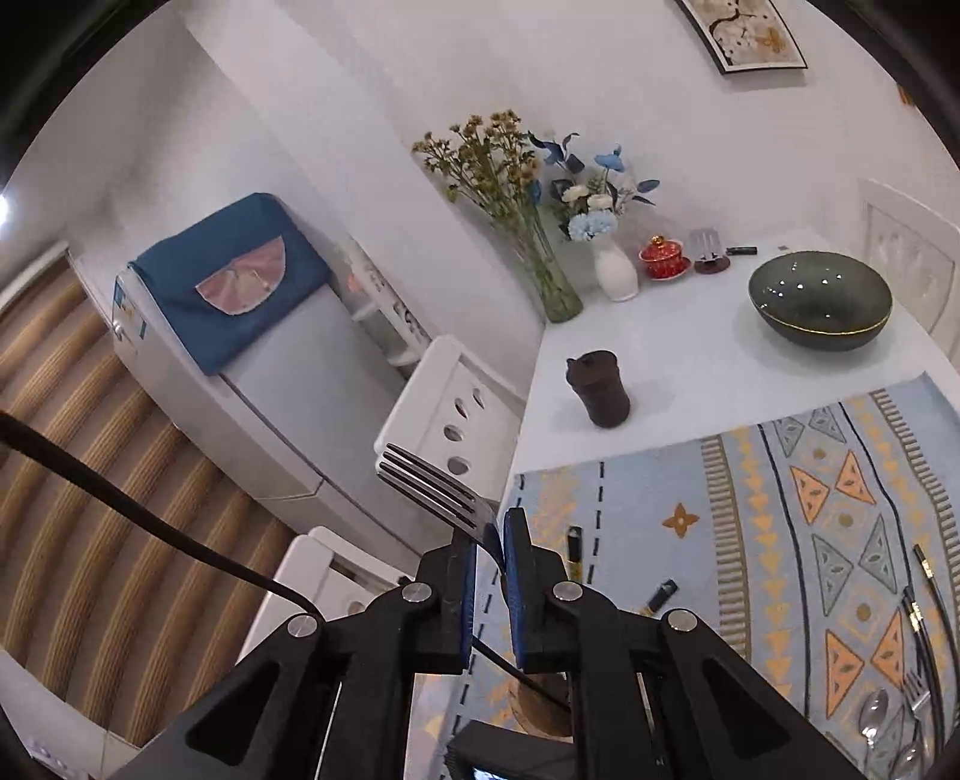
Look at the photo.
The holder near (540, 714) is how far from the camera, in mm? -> ~194 millimeters.
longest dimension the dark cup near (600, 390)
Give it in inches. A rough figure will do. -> ~5 inches.
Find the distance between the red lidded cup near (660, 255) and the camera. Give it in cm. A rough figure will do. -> ~67 centimeters.
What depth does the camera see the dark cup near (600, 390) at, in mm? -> ~479 millimeters.
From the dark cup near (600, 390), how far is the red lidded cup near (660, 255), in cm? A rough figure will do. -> ~44 centimeters.
